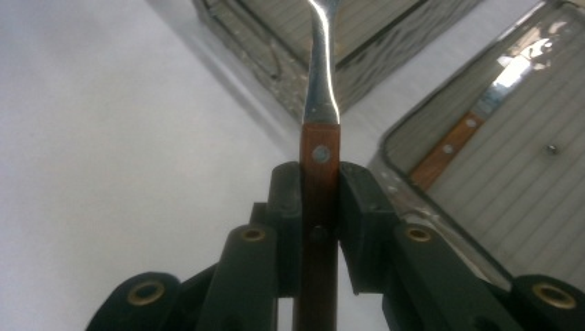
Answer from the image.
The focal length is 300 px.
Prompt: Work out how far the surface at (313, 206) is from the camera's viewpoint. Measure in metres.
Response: 0.087 m.

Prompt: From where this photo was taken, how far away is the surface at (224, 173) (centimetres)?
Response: 21.4 cm.

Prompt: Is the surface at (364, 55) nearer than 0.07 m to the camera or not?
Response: No.

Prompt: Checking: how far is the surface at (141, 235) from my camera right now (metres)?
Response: 0.201 m.

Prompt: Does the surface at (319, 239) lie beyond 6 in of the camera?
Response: No.

